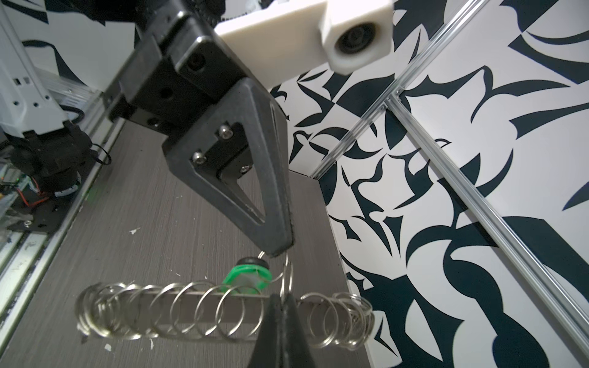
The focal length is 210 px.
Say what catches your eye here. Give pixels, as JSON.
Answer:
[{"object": "key", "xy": [252, 261]}]

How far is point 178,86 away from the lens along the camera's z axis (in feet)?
0.352

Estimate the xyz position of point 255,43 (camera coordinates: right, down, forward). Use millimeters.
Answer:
(-15, -77, 118)

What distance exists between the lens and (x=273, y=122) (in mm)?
113

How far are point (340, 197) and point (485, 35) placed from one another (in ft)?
1.903

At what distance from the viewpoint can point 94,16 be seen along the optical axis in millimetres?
150

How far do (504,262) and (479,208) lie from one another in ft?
0.340

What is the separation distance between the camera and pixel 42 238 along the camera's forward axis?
0.362 metres

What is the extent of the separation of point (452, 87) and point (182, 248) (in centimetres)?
79.6

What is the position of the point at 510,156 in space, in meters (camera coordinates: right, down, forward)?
(0.483, -0.059, 0.435)

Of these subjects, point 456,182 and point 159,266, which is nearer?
point 159,266

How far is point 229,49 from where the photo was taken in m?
0.108

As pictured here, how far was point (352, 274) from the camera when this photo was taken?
70.4 centimetres

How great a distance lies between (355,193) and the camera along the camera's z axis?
0.770 meters

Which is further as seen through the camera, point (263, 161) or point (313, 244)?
point (313, 244)

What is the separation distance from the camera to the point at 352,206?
0.771 metres

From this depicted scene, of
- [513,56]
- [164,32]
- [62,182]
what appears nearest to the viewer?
[164,32]

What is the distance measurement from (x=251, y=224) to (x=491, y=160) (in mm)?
601
